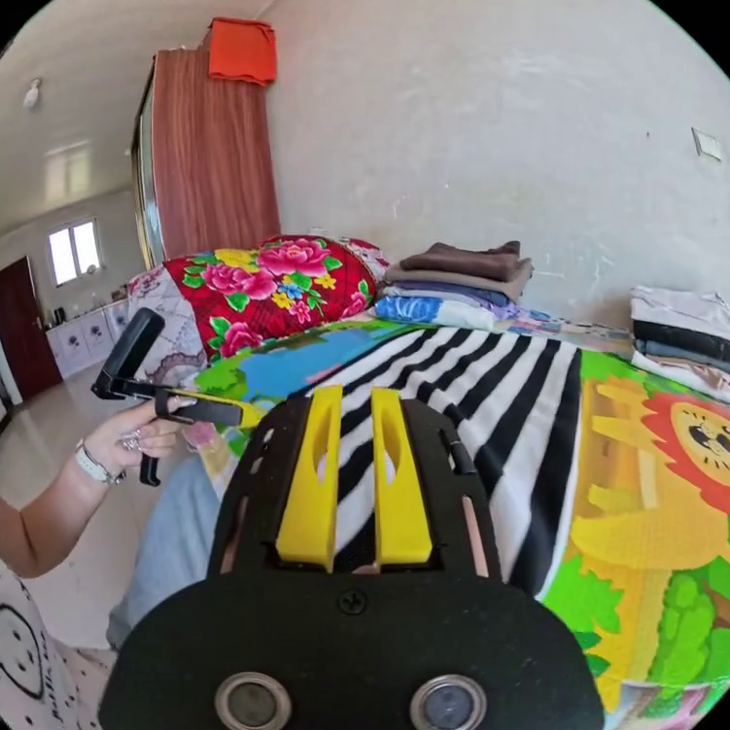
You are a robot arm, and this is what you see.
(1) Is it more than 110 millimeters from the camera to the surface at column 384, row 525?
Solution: No.
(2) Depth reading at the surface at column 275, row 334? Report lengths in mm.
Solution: Around 785 millimeters.
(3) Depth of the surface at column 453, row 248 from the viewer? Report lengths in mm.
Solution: Around 986 millimeters.
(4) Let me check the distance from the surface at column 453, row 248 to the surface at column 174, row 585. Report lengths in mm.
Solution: Around 1225 millimeters.
